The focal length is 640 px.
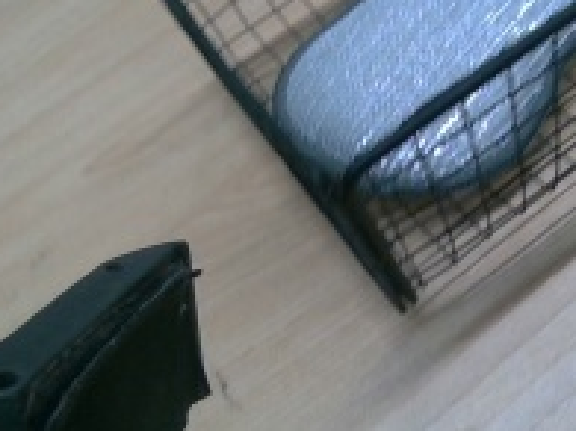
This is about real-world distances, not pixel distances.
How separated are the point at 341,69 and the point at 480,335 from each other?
0.10 meters

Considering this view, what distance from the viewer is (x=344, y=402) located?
197mm

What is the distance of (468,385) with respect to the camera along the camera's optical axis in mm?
184

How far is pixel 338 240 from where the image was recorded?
0.737 feet

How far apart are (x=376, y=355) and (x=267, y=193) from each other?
78 millimetres

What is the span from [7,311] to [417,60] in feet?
0.59

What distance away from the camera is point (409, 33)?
228 mm

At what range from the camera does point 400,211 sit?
219 mm

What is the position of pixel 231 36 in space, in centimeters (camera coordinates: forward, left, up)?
(29.7, 2.3, 7.9)

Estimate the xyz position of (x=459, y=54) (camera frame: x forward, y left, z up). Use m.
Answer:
(0.216, -0.059, 0.056)

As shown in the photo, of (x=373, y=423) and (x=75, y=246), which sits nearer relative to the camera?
(x=373, y=423)

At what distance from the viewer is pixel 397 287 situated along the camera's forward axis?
19.5 centimetres

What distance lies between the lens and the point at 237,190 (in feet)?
0.83

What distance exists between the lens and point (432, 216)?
214 millimetres

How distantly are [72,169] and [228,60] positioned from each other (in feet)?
0.26

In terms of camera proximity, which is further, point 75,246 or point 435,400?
point 75,246

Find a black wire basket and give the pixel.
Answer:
(382,255)

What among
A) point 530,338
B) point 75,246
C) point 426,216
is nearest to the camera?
point 530,338
